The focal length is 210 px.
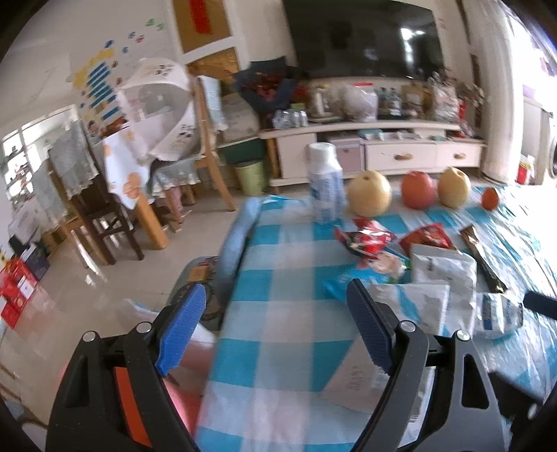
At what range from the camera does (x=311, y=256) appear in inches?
12.21

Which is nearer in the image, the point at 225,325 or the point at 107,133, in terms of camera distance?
the point at 225,325

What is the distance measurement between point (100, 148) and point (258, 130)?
999 mm

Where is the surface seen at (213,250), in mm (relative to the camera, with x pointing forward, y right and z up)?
(1120, -333, -128)

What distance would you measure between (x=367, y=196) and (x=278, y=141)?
3.426 feet

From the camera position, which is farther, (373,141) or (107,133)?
(107,133)

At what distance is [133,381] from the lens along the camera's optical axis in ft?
0.132

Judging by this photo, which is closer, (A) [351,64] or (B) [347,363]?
(B) [347,363]

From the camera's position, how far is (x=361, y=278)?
0.226m

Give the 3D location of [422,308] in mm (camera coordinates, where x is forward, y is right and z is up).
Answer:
(152, 135, -75)

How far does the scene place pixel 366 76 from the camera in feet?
3.687

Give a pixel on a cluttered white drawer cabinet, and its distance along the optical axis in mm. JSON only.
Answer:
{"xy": [400, 156], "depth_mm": 1181}

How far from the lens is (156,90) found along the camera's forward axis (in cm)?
86.2

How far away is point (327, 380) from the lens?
0.163 metres

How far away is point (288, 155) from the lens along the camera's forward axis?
1.293 metres

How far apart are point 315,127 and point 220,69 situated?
2.801 ft

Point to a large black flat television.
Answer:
(362, 35)

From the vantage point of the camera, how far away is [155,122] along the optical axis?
1001mm

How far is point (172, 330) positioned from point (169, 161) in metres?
1.353
